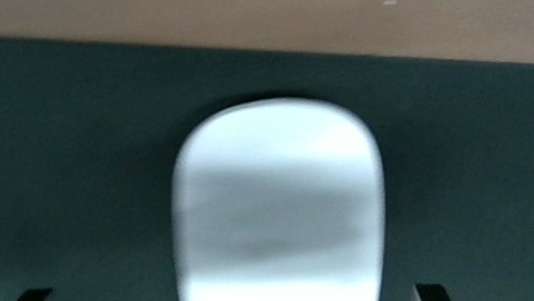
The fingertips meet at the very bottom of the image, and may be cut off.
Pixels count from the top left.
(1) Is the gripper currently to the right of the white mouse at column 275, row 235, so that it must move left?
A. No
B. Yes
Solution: A
